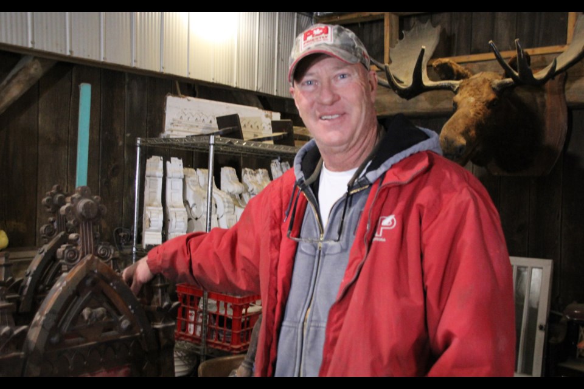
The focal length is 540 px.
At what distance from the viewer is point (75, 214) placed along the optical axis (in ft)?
4.93

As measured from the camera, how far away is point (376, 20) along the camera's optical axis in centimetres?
447

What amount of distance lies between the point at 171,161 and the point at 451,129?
1.81 metres

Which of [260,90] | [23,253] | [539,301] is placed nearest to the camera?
[23,253]

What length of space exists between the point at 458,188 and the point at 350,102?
45cm

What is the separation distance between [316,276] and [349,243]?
14 cm

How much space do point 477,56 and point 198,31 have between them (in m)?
1.87

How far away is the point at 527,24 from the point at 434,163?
2.77 meters

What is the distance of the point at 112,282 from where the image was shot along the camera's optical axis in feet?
4.99

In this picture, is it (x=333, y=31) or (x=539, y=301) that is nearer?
(x=333, y=31)

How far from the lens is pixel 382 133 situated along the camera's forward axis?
1.76 m

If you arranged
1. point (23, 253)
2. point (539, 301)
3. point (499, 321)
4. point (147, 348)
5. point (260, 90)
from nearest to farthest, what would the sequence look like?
point (499, 321)
point (147, 348)
point (23, 253)
point (539, 301)
point (260, 90)

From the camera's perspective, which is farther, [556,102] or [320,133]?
[556,102]

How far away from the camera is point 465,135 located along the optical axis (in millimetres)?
3039

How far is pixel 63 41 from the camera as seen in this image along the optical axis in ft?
9.76

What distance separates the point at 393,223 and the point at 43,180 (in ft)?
7.80

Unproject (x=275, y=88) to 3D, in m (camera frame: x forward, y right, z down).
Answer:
(4.44, -0.14, -0.87)

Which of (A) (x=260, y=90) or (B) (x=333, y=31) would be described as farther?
(A) (x=260, y=90)

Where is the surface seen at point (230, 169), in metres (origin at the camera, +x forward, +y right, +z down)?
(3.99, -0.45, -0.18)

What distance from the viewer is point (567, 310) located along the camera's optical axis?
305 cm

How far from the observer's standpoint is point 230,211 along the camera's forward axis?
369cm

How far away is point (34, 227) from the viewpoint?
3.06m

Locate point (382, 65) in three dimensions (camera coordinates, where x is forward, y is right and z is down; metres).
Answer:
(3.64, 0.60, -0.86)
